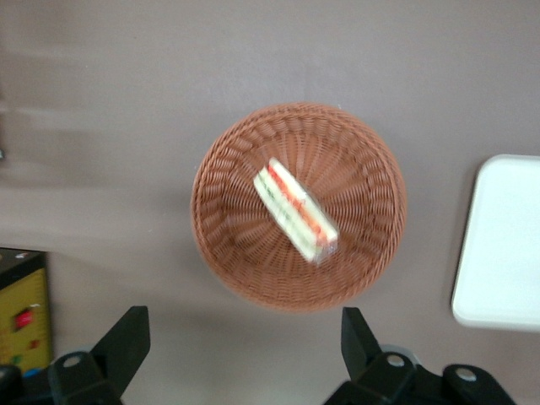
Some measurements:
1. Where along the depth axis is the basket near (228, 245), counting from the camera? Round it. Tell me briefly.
49 cm.
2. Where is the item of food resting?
In the woven basket
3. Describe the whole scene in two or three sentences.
A round reddish-brown woven basket sits on a plain grey surface with a wedge-shaped sandwich inside it. A white object with rounded corners is partly visible on the right, and part of a yellow and black object is on the left. Two black gripper fingers reach in from the bottom edge.
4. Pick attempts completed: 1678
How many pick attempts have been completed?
1678 pick attempts
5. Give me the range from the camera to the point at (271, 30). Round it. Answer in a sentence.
It's about 45 cm away.
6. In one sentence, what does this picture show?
It shows a sandwich in a round woven basket on a grey surface, seen from above with black gripper fingers at the bottom edge.
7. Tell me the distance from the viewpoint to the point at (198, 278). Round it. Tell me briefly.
About 53 cm.
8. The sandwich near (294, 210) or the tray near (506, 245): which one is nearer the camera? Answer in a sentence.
The closer one is the sandwich.
